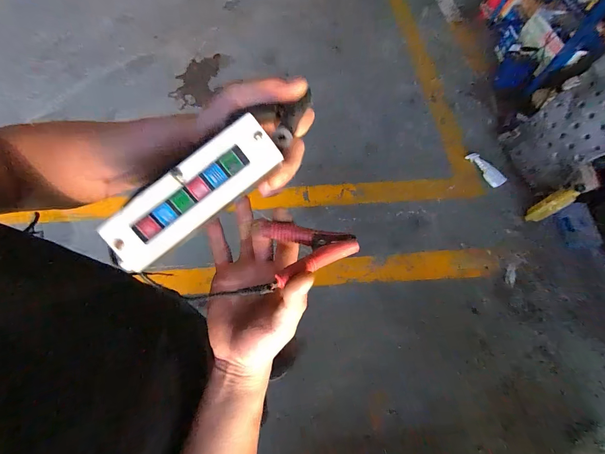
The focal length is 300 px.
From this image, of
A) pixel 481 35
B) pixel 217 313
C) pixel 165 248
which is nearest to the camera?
pixel 165 248

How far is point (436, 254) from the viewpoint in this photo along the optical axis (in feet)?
4.990

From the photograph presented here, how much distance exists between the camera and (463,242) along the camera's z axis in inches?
59.98

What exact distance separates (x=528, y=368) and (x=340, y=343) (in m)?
0.853

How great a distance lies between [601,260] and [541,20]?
5.034 feet

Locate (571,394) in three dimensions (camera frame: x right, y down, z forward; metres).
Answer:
(1.198, 0.748, 1.323)

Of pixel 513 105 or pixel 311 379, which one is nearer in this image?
pixel 311 379

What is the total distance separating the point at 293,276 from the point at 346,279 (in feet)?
4.190

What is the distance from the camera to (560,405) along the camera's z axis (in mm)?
1297

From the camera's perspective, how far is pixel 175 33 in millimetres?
2143

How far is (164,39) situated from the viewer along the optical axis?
2142 millimetres

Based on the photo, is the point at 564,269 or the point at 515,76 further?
the point at 515,76

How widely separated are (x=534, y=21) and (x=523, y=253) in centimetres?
154.0

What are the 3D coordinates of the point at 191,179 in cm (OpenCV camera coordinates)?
(-8.3, -3.6, 22.2)

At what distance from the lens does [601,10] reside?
5.155 feet

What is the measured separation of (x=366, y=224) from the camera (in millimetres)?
1589

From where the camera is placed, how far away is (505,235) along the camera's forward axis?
1.612 m

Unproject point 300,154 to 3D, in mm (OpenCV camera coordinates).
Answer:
(-2, -71, 289)

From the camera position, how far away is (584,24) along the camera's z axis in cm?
165.7

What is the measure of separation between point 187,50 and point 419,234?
204.1cm

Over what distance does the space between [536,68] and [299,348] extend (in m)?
2.242

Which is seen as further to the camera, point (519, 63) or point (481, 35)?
point (481, 35)

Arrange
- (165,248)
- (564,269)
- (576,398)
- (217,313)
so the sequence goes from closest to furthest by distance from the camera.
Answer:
(165,248), (217,313), (576,398), (564,269)
